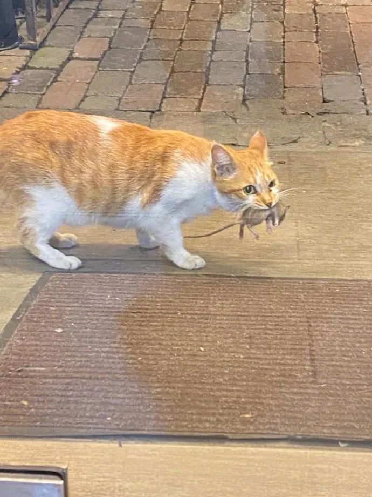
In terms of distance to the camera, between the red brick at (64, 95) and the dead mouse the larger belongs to the red brick.
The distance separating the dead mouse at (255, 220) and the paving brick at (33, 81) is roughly two feet.
